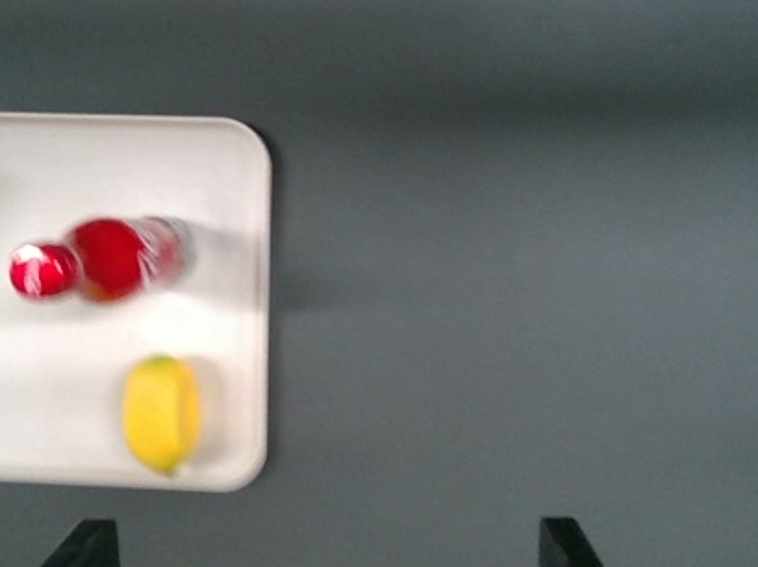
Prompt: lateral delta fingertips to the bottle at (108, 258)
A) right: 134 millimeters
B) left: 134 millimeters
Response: B

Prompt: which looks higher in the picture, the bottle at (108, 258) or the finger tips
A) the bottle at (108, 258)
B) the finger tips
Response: A

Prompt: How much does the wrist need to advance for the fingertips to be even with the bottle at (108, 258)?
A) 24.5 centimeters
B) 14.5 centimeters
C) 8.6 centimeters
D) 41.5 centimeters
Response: A

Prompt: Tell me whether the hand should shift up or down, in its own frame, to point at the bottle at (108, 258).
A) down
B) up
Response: B

